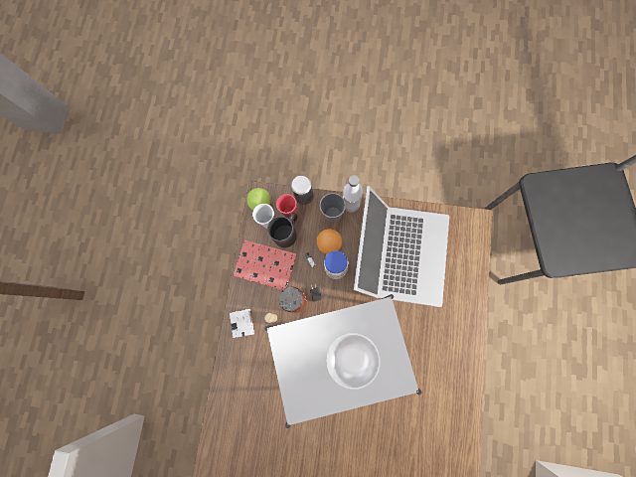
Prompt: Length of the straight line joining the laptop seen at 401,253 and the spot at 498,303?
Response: 0.94m

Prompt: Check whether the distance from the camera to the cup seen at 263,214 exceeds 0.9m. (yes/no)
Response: Yes

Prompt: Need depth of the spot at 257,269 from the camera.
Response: 1.27m

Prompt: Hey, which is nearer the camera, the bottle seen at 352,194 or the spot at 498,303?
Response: The bottle seen at 352,194

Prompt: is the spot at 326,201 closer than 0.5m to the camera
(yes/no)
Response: No

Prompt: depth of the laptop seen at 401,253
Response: 1.26m

